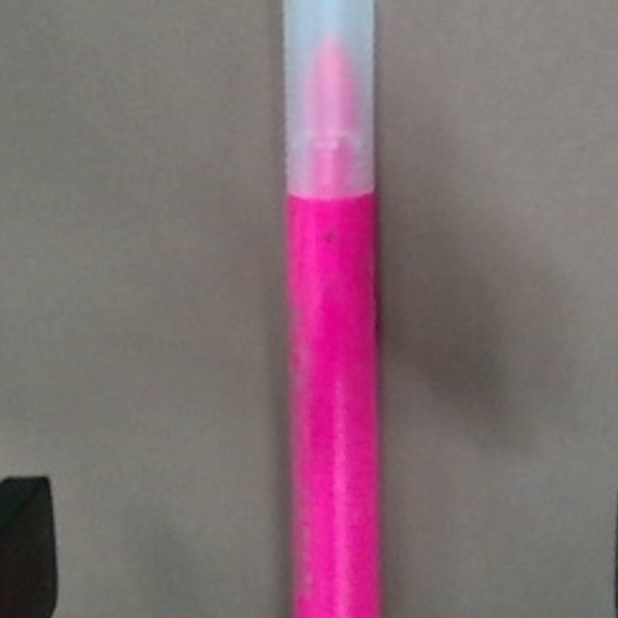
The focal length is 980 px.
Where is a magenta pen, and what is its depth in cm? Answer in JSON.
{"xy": [334, 402], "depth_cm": 17.2}
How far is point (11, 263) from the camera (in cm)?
18.2
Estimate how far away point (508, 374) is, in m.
0.18
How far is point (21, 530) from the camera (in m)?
0.14
